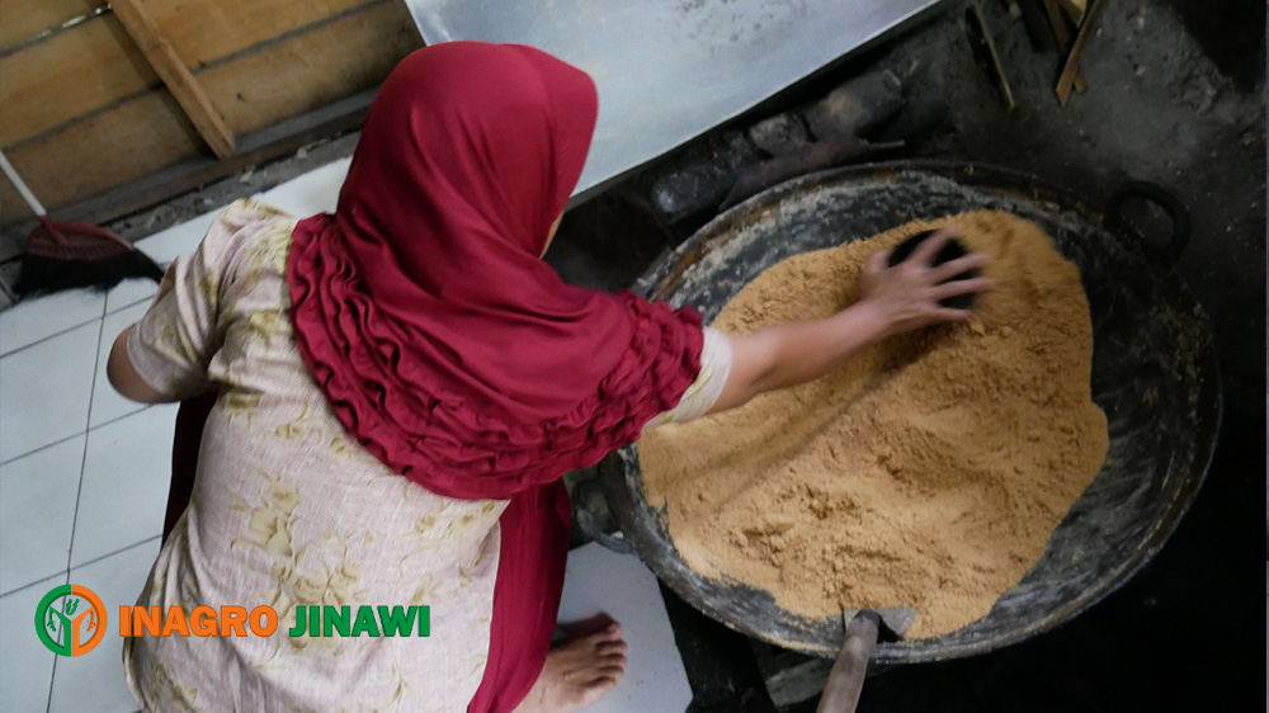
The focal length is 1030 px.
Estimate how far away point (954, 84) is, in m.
1.712
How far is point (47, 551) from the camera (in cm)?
192.7
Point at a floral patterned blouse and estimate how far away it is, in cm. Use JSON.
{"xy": [306, 510], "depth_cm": 105.8}
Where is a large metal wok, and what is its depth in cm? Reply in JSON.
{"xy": [1123, 382], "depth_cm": 135.3}
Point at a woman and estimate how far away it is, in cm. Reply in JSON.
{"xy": [427, 404], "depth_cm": 101.4}
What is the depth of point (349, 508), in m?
1.057
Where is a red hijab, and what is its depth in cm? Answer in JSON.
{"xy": [477, 286], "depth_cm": 99.2}
